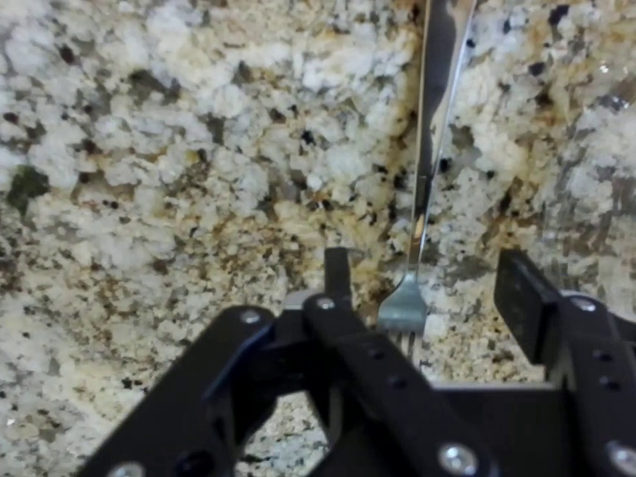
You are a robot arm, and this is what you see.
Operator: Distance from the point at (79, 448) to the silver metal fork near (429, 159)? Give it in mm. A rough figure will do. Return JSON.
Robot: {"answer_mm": 266}
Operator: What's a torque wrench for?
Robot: It tightens a bolt or nut to a specific torque.
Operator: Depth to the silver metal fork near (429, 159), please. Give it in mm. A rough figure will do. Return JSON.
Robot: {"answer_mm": 204}
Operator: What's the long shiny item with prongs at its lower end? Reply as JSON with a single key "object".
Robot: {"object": "fork"}
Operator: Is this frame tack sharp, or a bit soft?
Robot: It's a bit soft, with fine detail looking smeared.
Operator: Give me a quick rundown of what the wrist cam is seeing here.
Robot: The camera looks down at a speckled stone surface in white, tan and black. One shiny metal utensil lies on it, running from the top edge down toward the gripper. Black gripper parts with visible screws cover much of the bottom of the view.
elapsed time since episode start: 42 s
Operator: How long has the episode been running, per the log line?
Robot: It has been running for 42 s.
